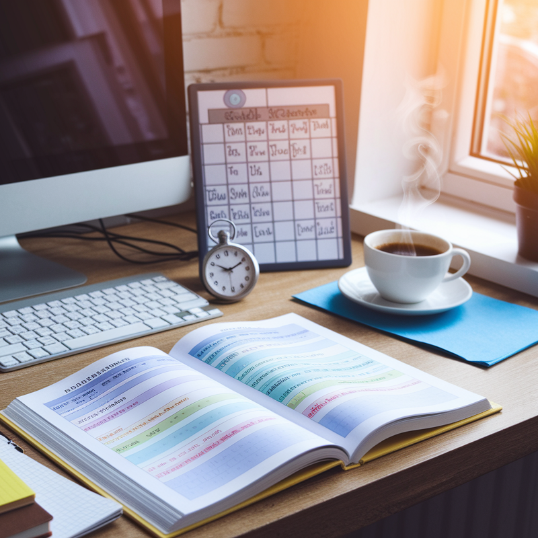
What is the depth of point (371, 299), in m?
1.029
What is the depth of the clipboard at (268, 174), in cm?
118.5
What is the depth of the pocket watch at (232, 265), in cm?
105.6
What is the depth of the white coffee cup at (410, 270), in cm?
98.8
